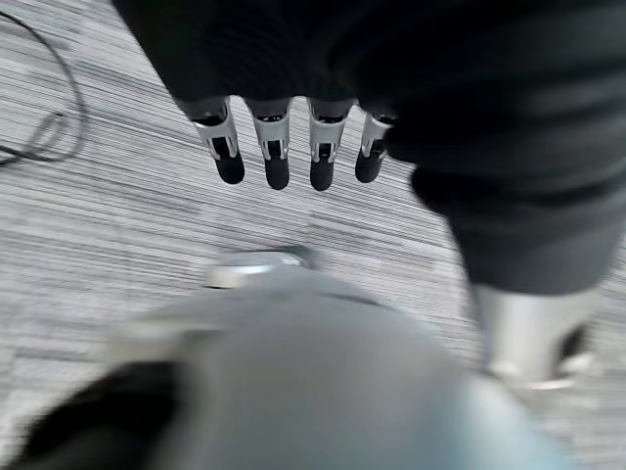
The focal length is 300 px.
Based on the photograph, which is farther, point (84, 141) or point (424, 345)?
point (84, 141)

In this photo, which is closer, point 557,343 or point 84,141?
point 557,343

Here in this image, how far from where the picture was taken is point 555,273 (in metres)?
0.064

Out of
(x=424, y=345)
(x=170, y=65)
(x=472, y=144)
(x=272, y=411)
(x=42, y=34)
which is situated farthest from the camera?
(x=42, y=34)

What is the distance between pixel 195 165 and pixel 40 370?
1.426ft

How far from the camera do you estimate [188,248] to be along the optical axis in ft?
1.940

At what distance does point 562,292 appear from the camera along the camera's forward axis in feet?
0.222

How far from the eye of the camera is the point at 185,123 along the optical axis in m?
0.592

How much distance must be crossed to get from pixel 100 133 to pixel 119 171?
7.5 cm

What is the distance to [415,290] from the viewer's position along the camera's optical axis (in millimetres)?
703

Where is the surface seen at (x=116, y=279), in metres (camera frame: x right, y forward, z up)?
(-0.364, 0.554, -0.049)

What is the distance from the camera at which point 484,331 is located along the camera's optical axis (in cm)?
9.2

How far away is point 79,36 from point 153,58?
27.74 inches

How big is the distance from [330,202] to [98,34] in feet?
1.722

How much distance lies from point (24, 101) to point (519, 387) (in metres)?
0.787

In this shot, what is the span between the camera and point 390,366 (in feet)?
0.435

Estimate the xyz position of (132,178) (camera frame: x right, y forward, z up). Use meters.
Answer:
(-0.344, 0.567, 0.136)

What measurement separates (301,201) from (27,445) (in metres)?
0.582

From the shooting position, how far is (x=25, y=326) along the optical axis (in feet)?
1.658

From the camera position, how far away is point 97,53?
0.556 metres

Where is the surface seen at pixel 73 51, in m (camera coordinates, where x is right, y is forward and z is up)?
(-0.442, 0.549, 0.362)

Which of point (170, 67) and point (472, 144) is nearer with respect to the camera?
point (472, 144)

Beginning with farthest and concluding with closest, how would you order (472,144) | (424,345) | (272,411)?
(424,345)
(272,411)
(472,144)
